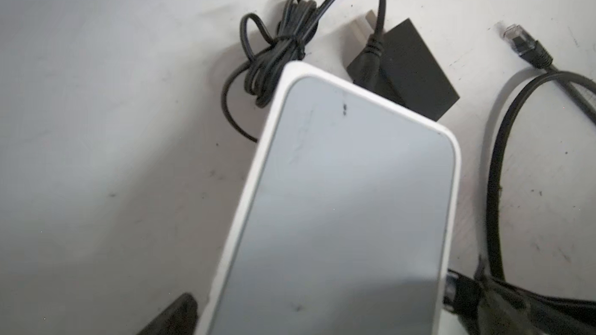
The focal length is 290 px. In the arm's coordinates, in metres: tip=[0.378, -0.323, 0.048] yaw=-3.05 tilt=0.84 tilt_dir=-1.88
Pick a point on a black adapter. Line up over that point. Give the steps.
Black adapter: at (412, 78)
Where the gripper would land: (302, 290)
Offset right in the picture: about 0.044 m
Offset up in the picture: about 0.089 m
Picture right, in the arm's axes = (cos(yaw), sin(yaw)) = (cos(-3.05), sin(-3.05)) = (-0.996, -0.091)
Picture up, in the arm's axes = (-sin(yaw), cos(yaw)) = (0.091, -0.996)
Move = offset right * picture right + offset up * picture up = 0.044 * (-0.996, -0.091) + 0.089 * (0.091, -0.996) = (-0.036, -0.093) m
New position = tip + move = (0.378, -0.323) + (-0.036, -0.093) = (0.342, -0.416) m
Distance to move = sqrt((-0.036)^2 + (-0.093)^2) = 0.100 m
Already lined up (within 0.02 m)? 0.100 >= 0.02, so no
